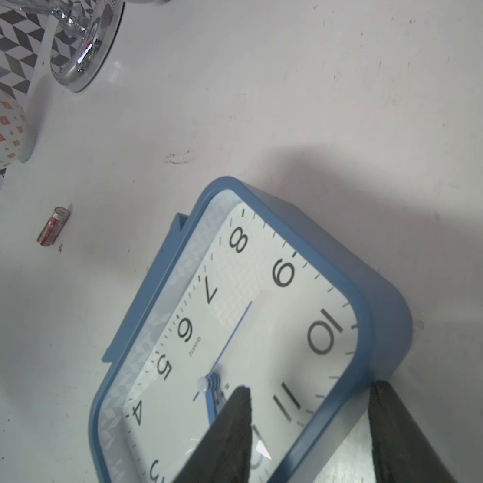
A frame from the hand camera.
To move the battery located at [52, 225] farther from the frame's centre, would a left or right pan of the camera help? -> Right
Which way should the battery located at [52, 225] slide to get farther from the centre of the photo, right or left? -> Left
